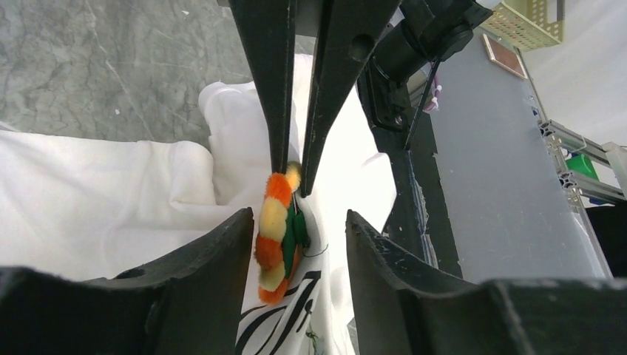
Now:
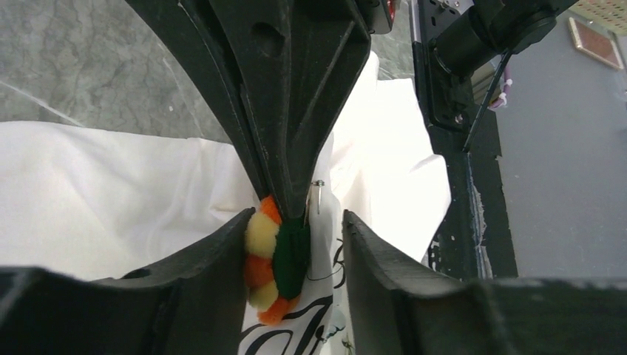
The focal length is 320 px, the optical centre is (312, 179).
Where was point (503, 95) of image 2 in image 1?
[434, 99]
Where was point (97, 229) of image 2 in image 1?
[39, 238]
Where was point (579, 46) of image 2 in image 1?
[492, 58]
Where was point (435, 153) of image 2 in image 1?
[379, 151]
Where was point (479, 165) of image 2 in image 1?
[419, 161]
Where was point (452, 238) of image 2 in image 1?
[400, 229]
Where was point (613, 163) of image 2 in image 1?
[526, 158]
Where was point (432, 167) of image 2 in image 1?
[379, 163]
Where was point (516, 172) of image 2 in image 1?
[450, 167]
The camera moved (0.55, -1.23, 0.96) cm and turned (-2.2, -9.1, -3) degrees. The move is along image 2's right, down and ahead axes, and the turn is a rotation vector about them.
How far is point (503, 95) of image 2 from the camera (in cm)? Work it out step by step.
Match in image 1: (434, 99)
Lens distortion: small
Corrected for the turn = (434, 99) rotated by (2.2, 9.1, 3) degrees = (503, 87)
Parallax in y = 87 - 95 = -8 px, too small to triangulate
Depth ≈ 43.2 cm
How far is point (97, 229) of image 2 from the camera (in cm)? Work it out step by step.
Match in image 1: (39, 238)
Lens distortion: small
Corrected for the turn = (39, 238) rotated by (2.2, 9.1, 3) degrees = (116, 208)
Parallax in y = 208 - 229 = -21 px
Pixels from centre = 208 - 179 = 29 px
Depth = (focal length × move down - pixels from centre × move ahead) / parallax = (320 × (-1.23) - 29 × 0.96) / (-21) = (-393.6 - 27.84) / (-21) = -421.44 / (-21) = 20.1 cm
